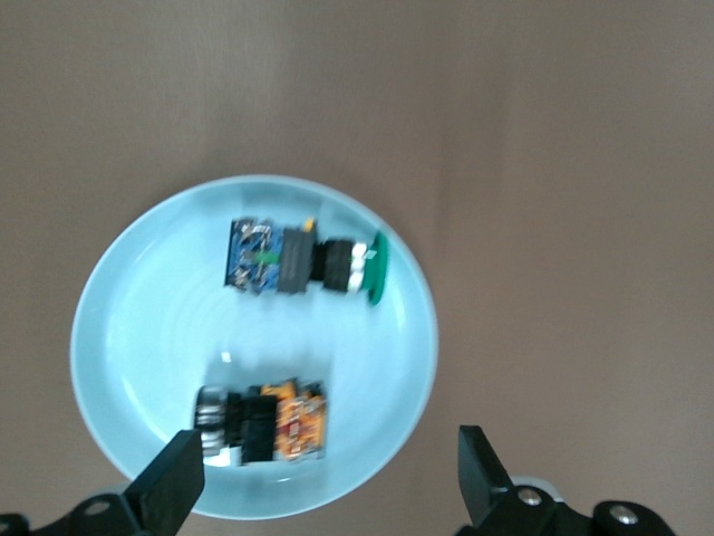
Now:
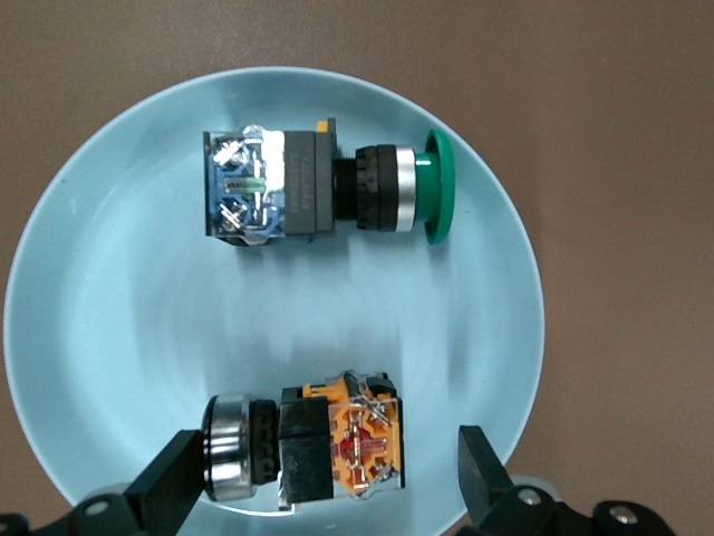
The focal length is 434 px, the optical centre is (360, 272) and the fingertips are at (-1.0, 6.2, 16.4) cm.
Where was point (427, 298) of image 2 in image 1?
[360, 336]
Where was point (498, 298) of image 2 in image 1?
[408, 343]
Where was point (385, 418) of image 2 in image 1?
[317, 412]
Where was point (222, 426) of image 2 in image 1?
[207, 407]
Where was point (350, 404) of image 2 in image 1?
[294, 402]
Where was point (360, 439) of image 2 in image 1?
[298, 424]
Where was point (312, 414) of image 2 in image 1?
[266, 406]
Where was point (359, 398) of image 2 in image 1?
[300, 398]
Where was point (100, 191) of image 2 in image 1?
[147, 241]
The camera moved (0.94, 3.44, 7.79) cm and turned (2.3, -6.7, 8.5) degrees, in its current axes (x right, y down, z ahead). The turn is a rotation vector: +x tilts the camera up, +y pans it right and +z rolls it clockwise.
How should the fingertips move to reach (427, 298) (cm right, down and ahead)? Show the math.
Match in image 1: (360, 336)
Lens distortion: small
With the camera's turn undone = (360, 336) rotated by (-2.3, 6.7, -8.5) degrees = (422, 350)
Shift in y = 350 - 298 = 52 px
Pixels from centre = 350 - 272 = 78 px
Depth = (focal length * move down - pixels from centre * move ahead) / shift = (434 * 3.44 - 78 * 7.79) / 52 = (1492.96 - 607.62) / 52 = 885.34 / 52 = 17.0 cm
Right of the camera = (x - centre x) * depth / focal length = (427 - 360) * 17.0 / 434 = 2.6 cm
Down from the camera = (y - centre y) * depth / focal length = (298 - 272) * 17.0 / 434 = 1.0 cm
Offset = (right, down, depth) - fingertips = (2.6, 1.0, 17.0) - (-1.0, 6.2, 16.4) = (3.6, -5.2, 0.6) cm
Between the fingers? no
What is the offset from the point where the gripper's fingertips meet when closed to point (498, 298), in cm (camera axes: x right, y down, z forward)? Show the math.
Match in image 1: (408, 343)
Lens distortion: small
With the camera's turn undone = (408, 343) rotated by (-2.3, 6.7, -8.5) degrees = (472, 351)
Shift in y = 351 - 298 = 53 px
Pixels from centre = 351 - 272 = 79 px
Depth = (focal length * move down - pixels from centre * move ahead) / shift = (434 * 3.44 - 79 * 7.79) / 53 = (1492.96 - 615.41) / 53 = 877.55 / 53 = 16.6 cm
Right of the camera = (x - centre x) * depth / focal length = (498 - 360) * 16.6 / 434 = 5.3 cm
Down from the camera = (y - centre y) * depth / focal length = (298 - 272) * 16.6 / 434 = 1.0 cm
Offset = (right, down, depth) - fingertips = (5.3, 1.0, 16.6) - (-1.0, 6.2, 16.4) = (6.3, -5.2, 0.2) cm
Between the fingers? no
